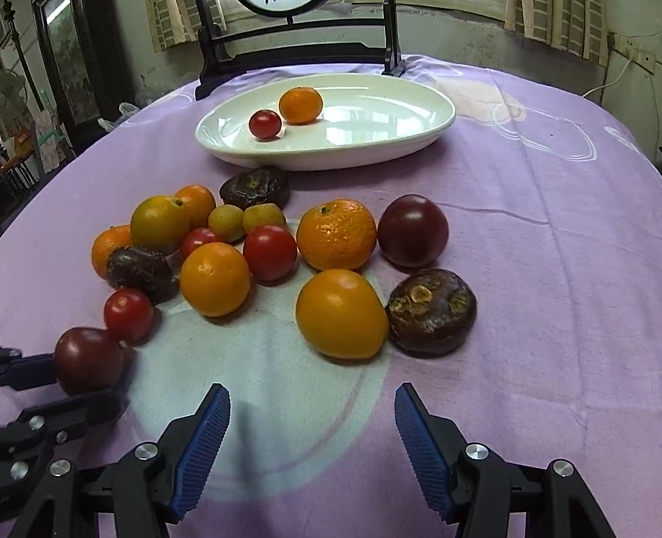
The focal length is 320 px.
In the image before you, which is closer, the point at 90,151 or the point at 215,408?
the point at 215,408

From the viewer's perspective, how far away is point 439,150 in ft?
0.862

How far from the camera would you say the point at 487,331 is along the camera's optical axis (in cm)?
14.2

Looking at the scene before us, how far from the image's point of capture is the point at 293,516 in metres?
0.093

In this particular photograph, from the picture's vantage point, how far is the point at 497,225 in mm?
194

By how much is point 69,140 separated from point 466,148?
2060 mm

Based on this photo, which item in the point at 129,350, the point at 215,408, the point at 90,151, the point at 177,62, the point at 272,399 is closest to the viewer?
the point at 215,408

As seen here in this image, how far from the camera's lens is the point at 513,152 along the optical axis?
0.853ft

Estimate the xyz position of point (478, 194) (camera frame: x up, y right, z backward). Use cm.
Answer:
(5.9, 11.0, -21.8)

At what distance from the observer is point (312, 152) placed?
202 mm

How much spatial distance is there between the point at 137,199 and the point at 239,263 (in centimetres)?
19.1

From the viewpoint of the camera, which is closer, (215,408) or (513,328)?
(215,408)

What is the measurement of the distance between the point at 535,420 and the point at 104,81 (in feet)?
5.827

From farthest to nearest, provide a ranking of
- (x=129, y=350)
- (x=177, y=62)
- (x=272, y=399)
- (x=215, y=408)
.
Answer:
1. (x=177, y=62)
2. (x=129, y=350)
3. (x=272, y=399)
4. (x=215, y=408)

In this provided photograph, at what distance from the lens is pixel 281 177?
0.706 ft

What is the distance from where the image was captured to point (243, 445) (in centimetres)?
11.5

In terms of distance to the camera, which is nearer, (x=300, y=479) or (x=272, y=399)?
(x=300, y=479)

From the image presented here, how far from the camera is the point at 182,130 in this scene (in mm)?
362

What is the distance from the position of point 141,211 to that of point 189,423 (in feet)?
0.453

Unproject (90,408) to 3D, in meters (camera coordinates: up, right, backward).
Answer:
(-0.059, -0.108, -0.102)

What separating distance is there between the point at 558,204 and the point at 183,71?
1528 mm

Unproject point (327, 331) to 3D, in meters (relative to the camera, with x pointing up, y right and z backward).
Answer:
(-0.025, -0.001, -0.126)

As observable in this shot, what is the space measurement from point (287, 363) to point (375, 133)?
0.230m
